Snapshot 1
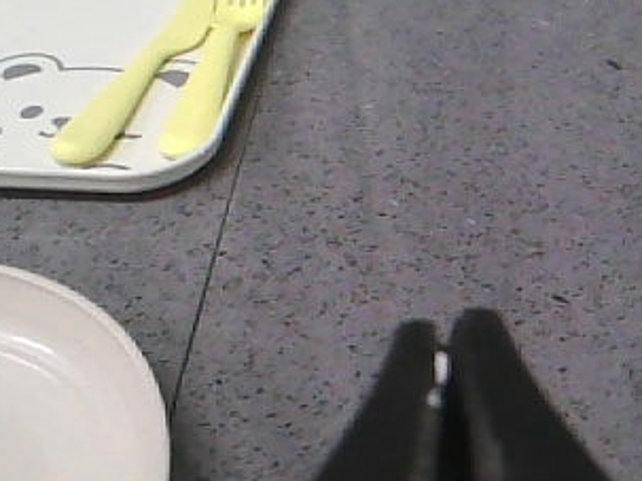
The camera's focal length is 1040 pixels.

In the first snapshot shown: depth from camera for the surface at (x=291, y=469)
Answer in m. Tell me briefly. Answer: Roughly 0.317 m from the viewpoint.
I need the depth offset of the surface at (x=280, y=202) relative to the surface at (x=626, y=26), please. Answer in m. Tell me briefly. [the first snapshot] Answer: Looks like -0.113 m.
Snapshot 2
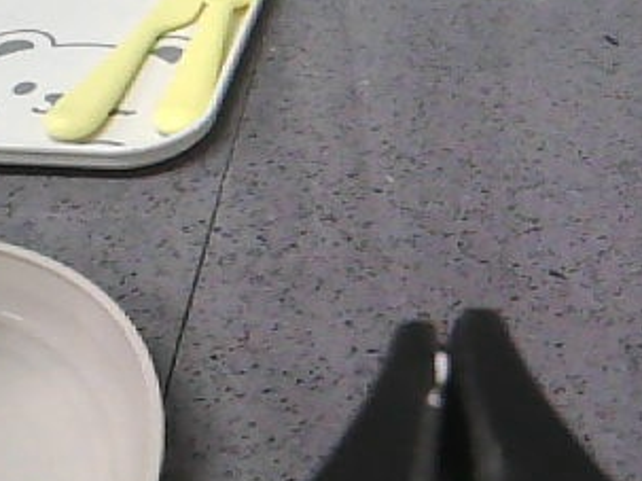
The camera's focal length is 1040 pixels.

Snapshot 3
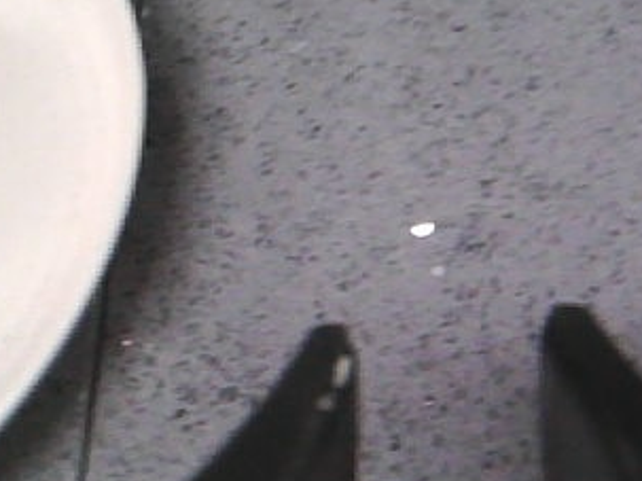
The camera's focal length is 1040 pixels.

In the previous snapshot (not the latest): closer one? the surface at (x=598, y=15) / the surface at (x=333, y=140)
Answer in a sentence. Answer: The surface at (x=333, y=140) is closer.
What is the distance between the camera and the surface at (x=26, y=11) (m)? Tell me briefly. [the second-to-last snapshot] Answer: Maybe 0.523 m.
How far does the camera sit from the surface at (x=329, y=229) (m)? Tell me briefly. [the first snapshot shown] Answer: 0.403 m, roughly.
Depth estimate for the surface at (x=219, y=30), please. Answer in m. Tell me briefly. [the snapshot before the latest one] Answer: Maybe 0.485 m.
